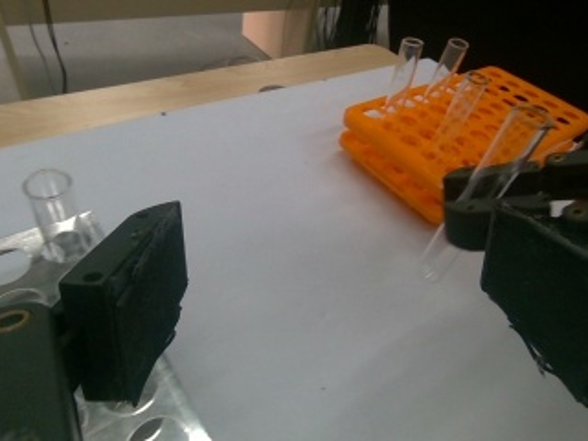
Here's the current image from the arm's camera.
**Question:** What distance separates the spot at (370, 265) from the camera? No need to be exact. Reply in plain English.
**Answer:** Looking through the camera, the spot at (370, 265) is about 283 mm away.

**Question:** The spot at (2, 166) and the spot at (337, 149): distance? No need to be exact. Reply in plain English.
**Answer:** In the real scene, the spot at (2, 166) and the spot at (337, 149) are separated by 272 mm, point to point.

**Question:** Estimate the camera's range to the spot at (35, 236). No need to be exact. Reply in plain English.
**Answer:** The estimated depth of the spot at (35, 236) from the camera is 167 mm.

